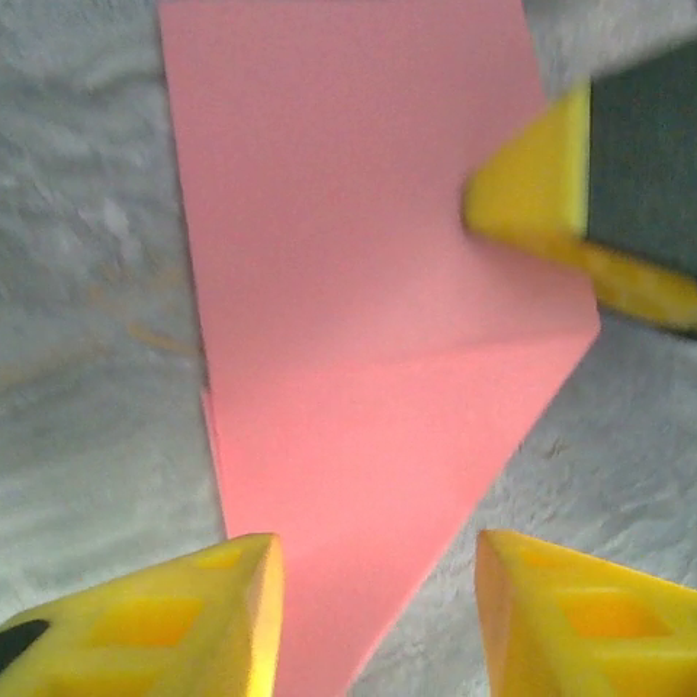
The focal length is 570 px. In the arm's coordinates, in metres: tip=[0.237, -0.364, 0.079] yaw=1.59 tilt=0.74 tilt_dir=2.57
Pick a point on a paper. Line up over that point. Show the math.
Paper: at (388, 352)
Going straight down, the gripper lands at: (276, 519)
Gap right in the image ≈ 0.025 m
Gap up in the image ≈ 0.042 m
Image right, in the arm's axes = (cos(yaw), sin(yaw)) = (cos(1.59), sin(1.59)) = (-0.019, 1.000)
Image up, in the arm's axes = (-sin(yaw), cos(yaw)) = (-1.000, -0.019)
Move = gap right × image right + gap up × image up = 0.025 × (-0.019, 1.000) + 0.042 × (-1.000, -0.019) = (-0.042, 0.024) m
New position = tip + move = (0.237, -0.364) + (-0.042, 0.024) = (0.195, -0.340) m
Distance to move = √((-0.042)² + 0.024²) = 0.048 m
Lined up already (within 0.02 m)? 0.048 ≥ 0.02, so no
